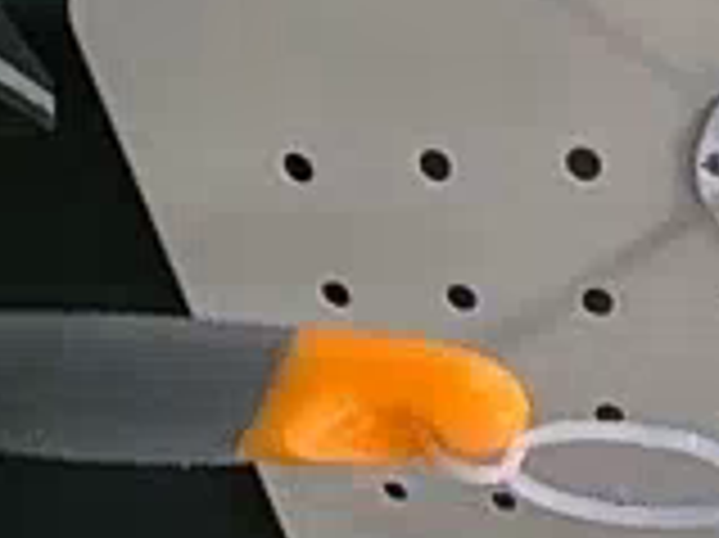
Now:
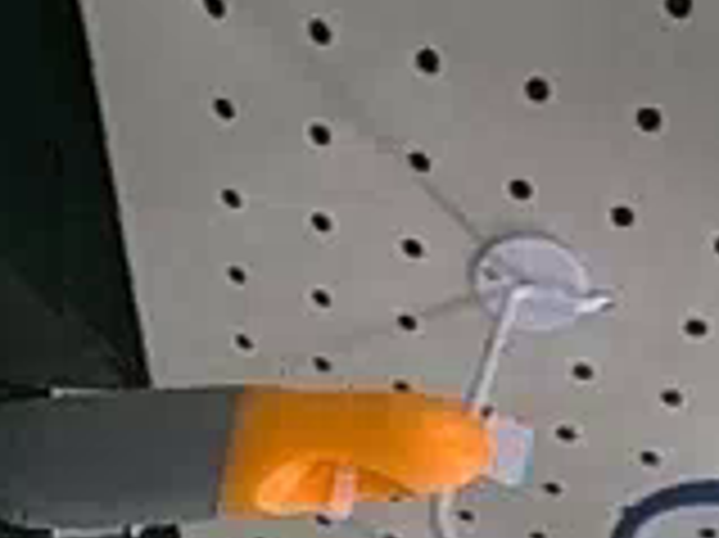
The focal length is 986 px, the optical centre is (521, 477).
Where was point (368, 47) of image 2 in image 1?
out of view
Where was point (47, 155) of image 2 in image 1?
out of view
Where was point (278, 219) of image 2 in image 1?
out of view
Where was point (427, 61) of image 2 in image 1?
out of view
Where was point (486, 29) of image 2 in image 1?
out of view
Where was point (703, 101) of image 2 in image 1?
out of view
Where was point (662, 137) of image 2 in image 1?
out of view
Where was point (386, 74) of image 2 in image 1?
out of view
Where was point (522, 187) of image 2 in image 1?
out of view
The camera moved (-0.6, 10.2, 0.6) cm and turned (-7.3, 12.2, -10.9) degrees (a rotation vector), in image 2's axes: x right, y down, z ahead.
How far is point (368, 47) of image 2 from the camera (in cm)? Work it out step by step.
In image 1: out of view, so can't triangulate
Estimated depth ≈ 24.9 cm
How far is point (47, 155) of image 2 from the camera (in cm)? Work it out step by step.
In image 1: out of view, so can't triangulate
Estimated depth ≈ 32.4 cm
